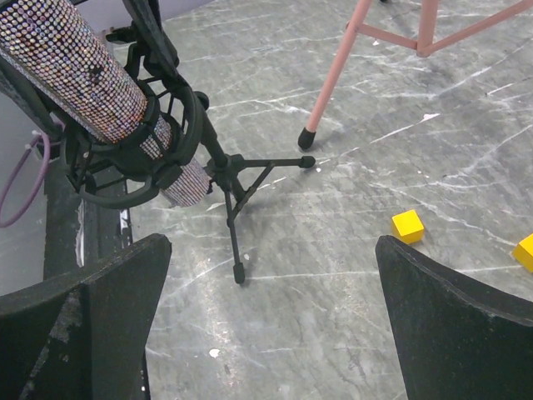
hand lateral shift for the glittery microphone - left by 112 millimetres
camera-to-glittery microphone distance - 169 millimetres
